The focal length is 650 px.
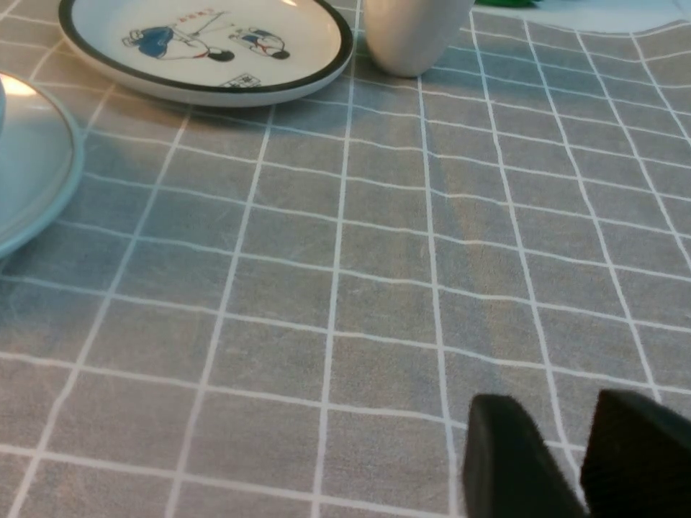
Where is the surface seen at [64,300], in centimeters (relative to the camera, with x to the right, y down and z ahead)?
(-12.0, 1.8, 27.4)

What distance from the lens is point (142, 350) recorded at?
0.263 m

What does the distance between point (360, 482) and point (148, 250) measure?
0.147 meters

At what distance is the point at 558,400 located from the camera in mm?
285

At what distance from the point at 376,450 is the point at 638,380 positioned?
0.133 meters

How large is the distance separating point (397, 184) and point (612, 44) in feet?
1.050

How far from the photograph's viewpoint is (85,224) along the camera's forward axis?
0.310 m

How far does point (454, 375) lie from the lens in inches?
11.17

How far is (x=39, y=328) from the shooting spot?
0.262m

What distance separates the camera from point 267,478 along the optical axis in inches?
9.18

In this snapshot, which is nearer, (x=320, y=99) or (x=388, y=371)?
(x=388, y=371)

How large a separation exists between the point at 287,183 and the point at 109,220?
3.86 inches

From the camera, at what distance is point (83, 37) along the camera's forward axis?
1.328ft

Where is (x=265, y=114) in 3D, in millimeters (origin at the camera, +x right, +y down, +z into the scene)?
(-50, -90, 408)

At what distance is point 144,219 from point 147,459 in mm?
131

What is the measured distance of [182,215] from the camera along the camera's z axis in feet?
1.072

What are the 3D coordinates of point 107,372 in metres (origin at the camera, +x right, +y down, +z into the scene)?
(-0.093, 0.045, 0.253)

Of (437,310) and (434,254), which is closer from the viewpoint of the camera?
(437,310)

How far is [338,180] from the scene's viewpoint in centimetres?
37.2

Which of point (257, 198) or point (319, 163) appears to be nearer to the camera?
point (257, 198)

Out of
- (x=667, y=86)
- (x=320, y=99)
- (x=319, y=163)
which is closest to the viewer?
(x=319, y=163)

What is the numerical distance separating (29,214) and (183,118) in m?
0.127

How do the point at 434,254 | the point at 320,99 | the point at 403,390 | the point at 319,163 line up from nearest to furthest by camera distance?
the point at 403,390 < the point at 434,254 < the point at 319,163 < the point at 320,99
